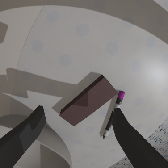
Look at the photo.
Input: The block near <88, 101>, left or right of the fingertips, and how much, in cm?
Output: Right by 1.1 cm.
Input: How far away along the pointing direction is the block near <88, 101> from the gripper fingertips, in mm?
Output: 29 mm.
